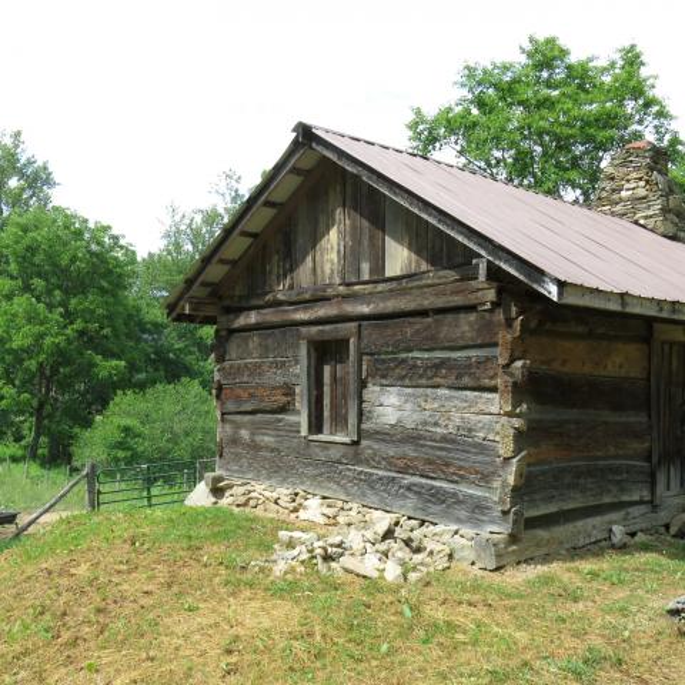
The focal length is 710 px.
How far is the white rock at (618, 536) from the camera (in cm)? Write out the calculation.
Opposite edges: (618, 525), (618, 548)
Actual size: about 28.0 cm
Size in the image = 548 - 525 = 23 px
Distance from the camera = focal length * actual size / size in the image = 710 * 28.0 / 23 = 864.3 cm
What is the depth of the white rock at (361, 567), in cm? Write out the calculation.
Opposite edges: (339, 559), (379, 573)
Actual size: about 42.0 cm
Size in the image = sqrt((379 - 339)^2 + (573 - 559)^2) = 42 px
Distance from the camera = focal length * actual size / size in the image = 710 * 42.0 / 42 = 710.0 cm
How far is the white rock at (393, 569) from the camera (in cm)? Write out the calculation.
Opposite edges: (392, 559), (392, 582)
Actual size: about 22.2 cm
Size in the image = 582 - 559 = 23 px
Distance from the camera = focal length * actual size / size in the image = 710 * 22.2 / 23 = 685.3 cm
